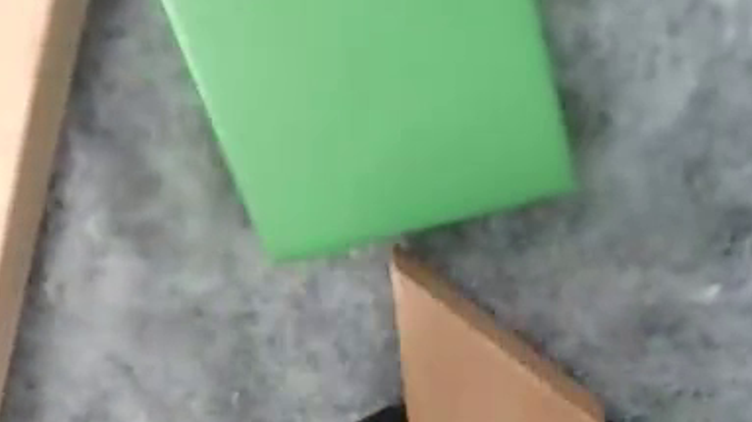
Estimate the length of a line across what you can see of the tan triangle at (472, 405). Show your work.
Real size ≈ 2.3 cm
Edge pixels: (408, 414), (588, 391)
Size in pixels = √((588 - 408)² + (414 - 391)²) = 181 px
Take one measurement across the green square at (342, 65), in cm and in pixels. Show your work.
Real size ≈ 3.7 cm
Edge pixels: (205, 104), (537, 10)
Size in pixels = √((537 - 205)² + (104 - 10)²) = 345 px
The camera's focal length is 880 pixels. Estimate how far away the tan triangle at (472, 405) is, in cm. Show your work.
Depth = focal length · real size / size in pixels = 880 · 2.3 / 181 = 11.2 cm
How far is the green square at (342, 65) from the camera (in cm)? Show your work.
Depth = focal length · real size / size in pixels = 880 · 3.7 / 345 = 9.4 cm
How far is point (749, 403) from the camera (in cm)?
11.4
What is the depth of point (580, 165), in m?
0.102
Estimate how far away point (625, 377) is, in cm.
11.4
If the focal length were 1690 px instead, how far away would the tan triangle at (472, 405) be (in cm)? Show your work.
Depth = focal length · real size / size in pixels = 1690 · 2.3 / 181 = 21.5 cm
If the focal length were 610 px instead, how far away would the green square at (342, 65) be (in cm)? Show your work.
Depth = focal length · real size / size in pixels = 610 · 3.7 / 345 = 6.5 cm
